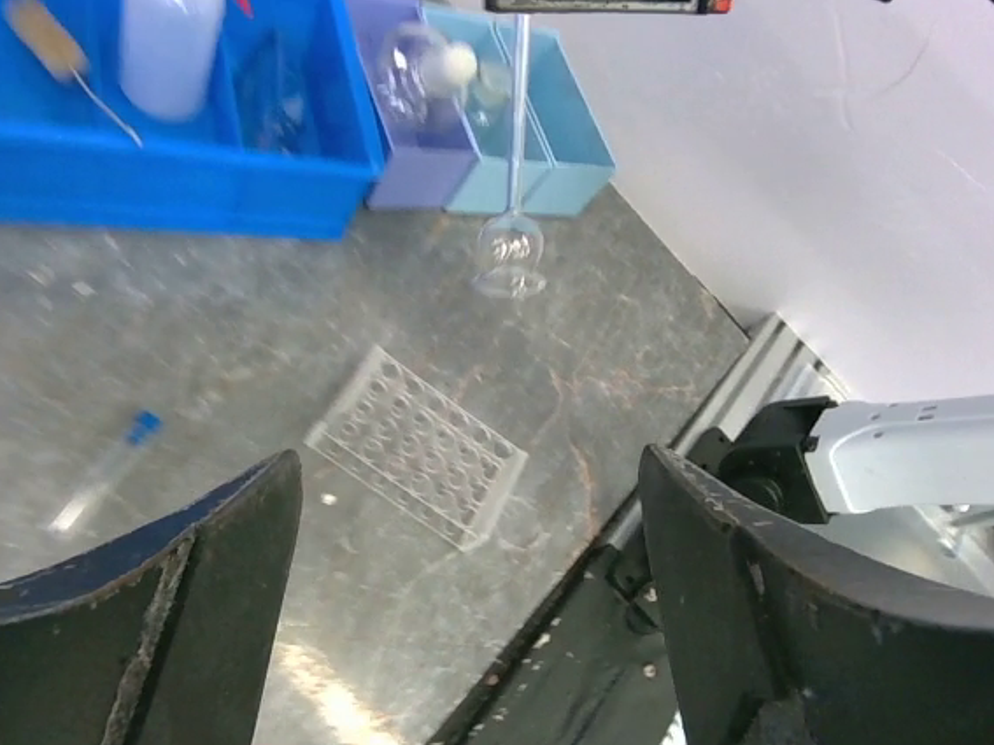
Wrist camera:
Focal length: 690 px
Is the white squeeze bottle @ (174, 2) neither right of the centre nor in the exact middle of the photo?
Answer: yes
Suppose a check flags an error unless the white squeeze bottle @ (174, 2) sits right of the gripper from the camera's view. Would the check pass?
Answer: no
